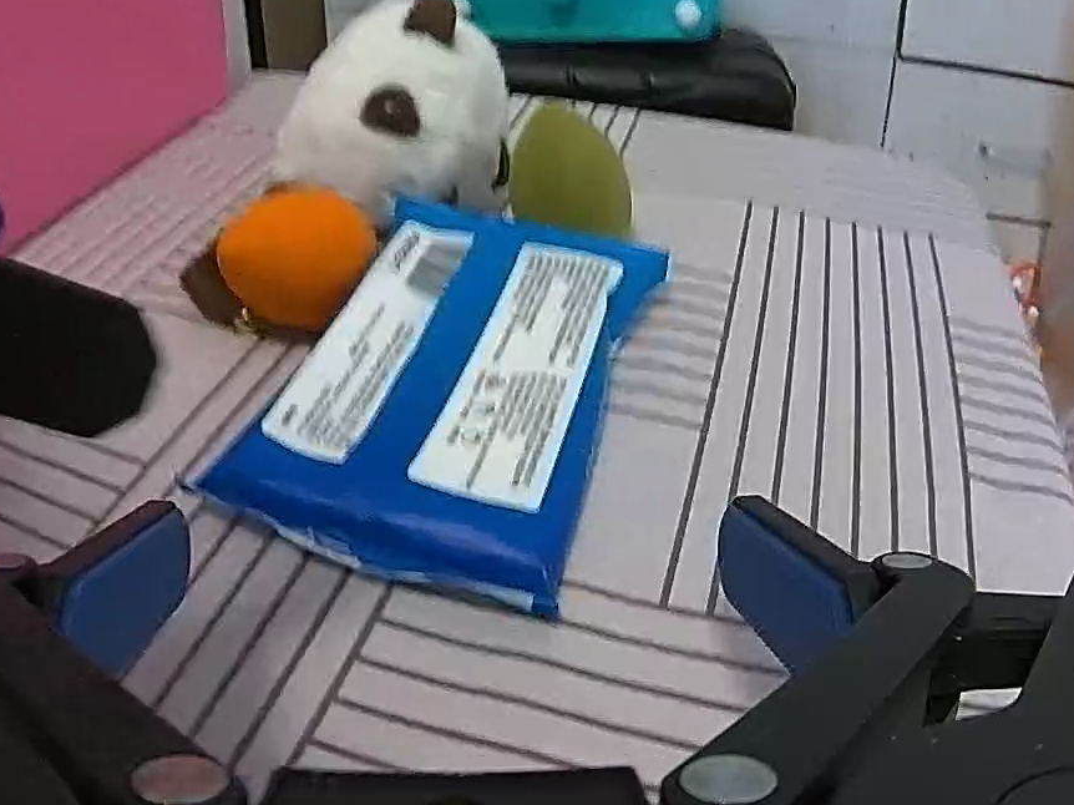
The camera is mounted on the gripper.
Question: Laying a cloth over one half of the frame, left or right, which half leaves the orange ball located at (295, 257) covered?
Answer: Left.

Question: If the items were listed from top to bottom as they appear in the image, would the white-and-brown plush cat come after the blue wipes packet located at (451, 385)?
Answer: No.

Question: Between the claim that the white-and-brown plush cat is further left than the green ball located at (572, 176) and the claim that the green ball located at (572, 176) is further left than the white-and-brown plush cat, which is correct, the second claim or the first claim?
Answer: The first claim.

Question: Using pixel coordinates with the origin at the top-left corner, does the white-and-brown plush cat have a smaller x value than the green ball located at (572, 176)?
Answer: Yes.

Question: Which way should the wrist camera pan, right or left, to push the orange ball located at (295, 257) out of the image soonest?
Answer: Right.

